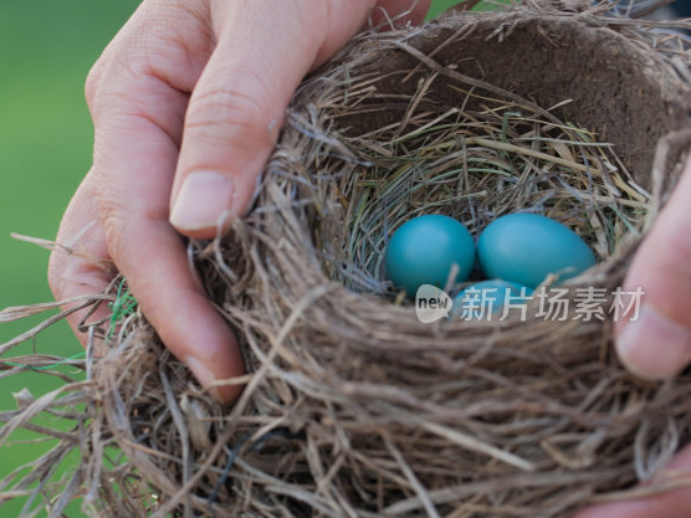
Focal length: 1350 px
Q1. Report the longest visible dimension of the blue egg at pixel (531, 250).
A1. Around 2.8 cm

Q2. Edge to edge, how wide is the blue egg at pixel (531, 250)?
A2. Around 1.7 cm

